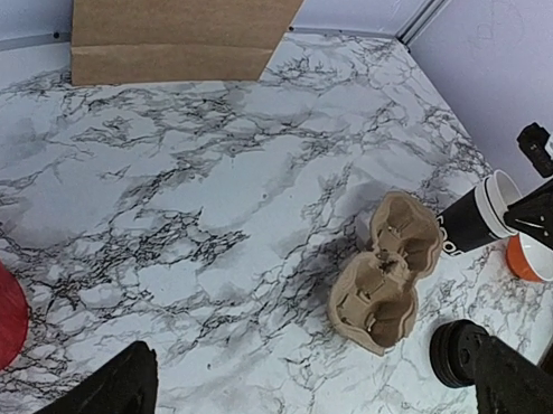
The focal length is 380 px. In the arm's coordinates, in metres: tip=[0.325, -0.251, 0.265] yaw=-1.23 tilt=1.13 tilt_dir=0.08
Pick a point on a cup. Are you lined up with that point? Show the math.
Cup: at (475, 218)
Spot straight below the gripper: (175, 387)
Offset right in the image ~ 0.323 m
Offset up in the image ~ 0.202 m
Image right, in the arm's axes = (cos(yaw), sin(yaw)) = (cos(-1.23), sin(-1.23)) = (0.334, -0.942)
Image up, in the arm's axes = (-sin(yaw), cos(yaw)) = (0.942, 0.334)
Move = offset right * image right + offset up * image up = 0.323 * (0.334, -0.942) + 0.202 * (0.942, 0.334) = (0.298, -0.237) m
Goal = tip + move = (0.325, -0.251) + (0.298, -0.237) = (0.623, -0.488) m
Distance to move = sqrt(0.298**2 + (-0.237)**2) = 0.381 m
Lined up (within 0.02 m)? 0.381 >= 0.02, so no
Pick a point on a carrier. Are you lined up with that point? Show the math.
Carrier: at (389, 273)
Spot straight below the gripper: (175, 387)
Offset right in the image ~ 0.204 m
Offset up in the image ~ 0.130 m
Image right, in the arm's axes = (cos(yaw), sin(yaw)) = (cos(-1.23), sin(-1.23)) = (0.334, -0.942)
Image up, in the arm's axes = (-sin(yaw), cos(yaw)) = (0.942, 0.334)
Move = offset right * image right + offset up * image up = 0.204 * (0.334, -0.942) + 0.130 * (0.942, 0.334) = (0.191, -0.149) m
Goal = tip + move = (0.325, -0.251) + (0.191, -0.149) = (0.516, -0.400) m
Distance to move = sqrt(0.191**2 + (-0.149)**2) = 0.242 m
Lined up (within 0.02 m)? 0.242 >= 0.02, so no
